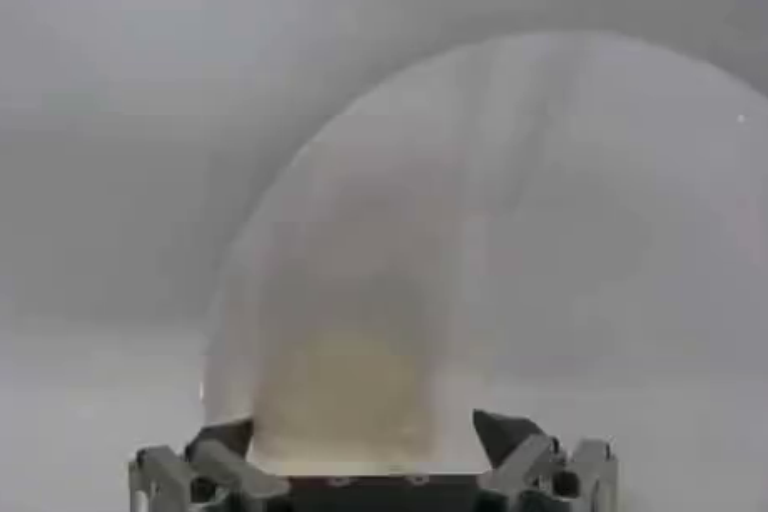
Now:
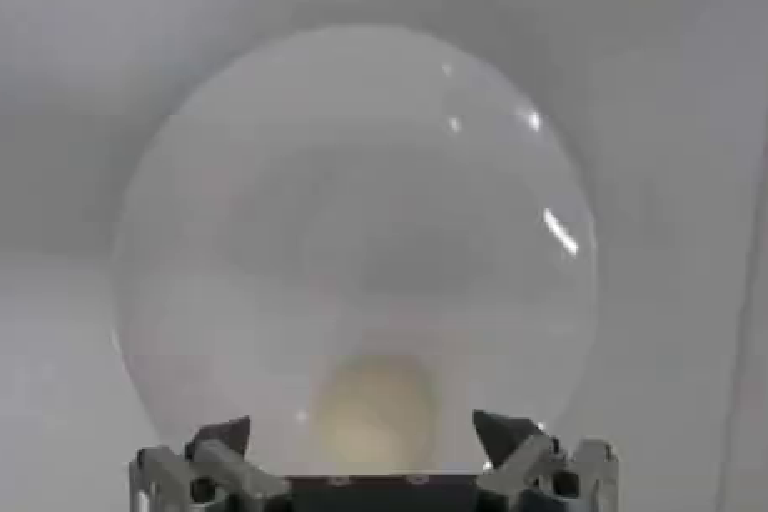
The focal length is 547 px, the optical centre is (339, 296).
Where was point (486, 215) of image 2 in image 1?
[715, 289]
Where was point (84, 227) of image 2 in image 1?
[170, 321]
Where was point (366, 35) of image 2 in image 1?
[546, 46]
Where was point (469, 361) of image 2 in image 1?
[687, 493]
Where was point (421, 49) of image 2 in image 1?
[627, 59]
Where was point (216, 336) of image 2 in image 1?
[337, 461]
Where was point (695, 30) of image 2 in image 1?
out of view
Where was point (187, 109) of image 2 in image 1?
[300, 165]
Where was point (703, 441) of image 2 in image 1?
out of view
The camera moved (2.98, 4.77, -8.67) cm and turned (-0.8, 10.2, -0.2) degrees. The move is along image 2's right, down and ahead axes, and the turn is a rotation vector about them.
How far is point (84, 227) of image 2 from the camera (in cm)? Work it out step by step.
In image 1: (170, 321)
Lens distortion: small
With the camera's turn undone = (170, 321) rotated by (0.8, -10.2, 0.2) degrees = (56, 314)
Shift in y = 314 - 227 = 87 px
Pixels from centre = 314 - 296 = 18 px
Depth = (focal length · move down - pixels from centre · move ahead) / shift = (547 · 4.77 - 18 · (-8.67)) / 87 = (2609.19 - (-156.06)) / 87 = 2765.25 / 87 = 31.8 cm
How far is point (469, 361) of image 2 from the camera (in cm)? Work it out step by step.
In image 1: (687, 493)
Lens distortion: small
With the camera's turn undone = (687, 493) rotated by (0.8, -10.2, 0.2) degrees = (561, 468)
Shift in y = 468 - 361 = 107 px
Pixels from centre = 468 - 296 = 172 px
Depth = (focal length · move down - pixels from centre · move ahead) / shift = (547 · 4.77 - 172 · (-8.67)) / 107 = (2609.19 - (-1491.24)) / 107 = 4100.43 / 107 = 38.3 cm
